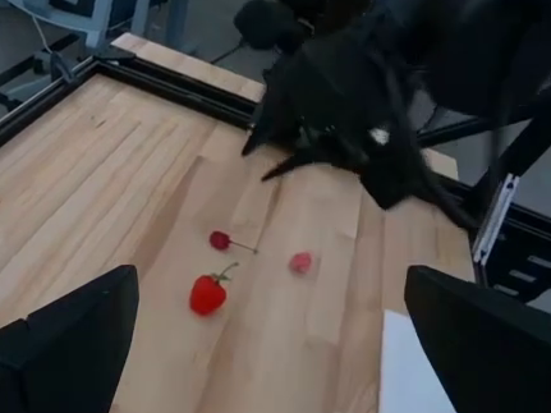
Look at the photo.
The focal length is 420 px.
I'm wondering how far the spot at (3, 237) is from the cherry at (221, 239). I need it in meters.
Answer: 0.266 meters
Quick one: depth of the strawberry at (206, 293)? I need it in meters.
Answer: 0.465 meters
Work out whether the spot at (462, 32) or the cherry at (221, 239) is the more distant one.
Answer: the cherry at (221, 239)
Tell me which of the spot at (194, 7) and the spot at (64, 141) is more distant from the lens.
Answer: the spot at (194, 7)
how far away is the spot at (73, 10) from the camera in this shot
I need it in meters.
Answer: 1.544 meters
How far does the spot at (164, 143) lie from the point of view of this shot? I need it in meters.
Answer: 0.672 meters
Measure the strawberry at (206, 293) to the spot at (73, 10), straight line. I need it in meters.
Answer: 1.549 meters
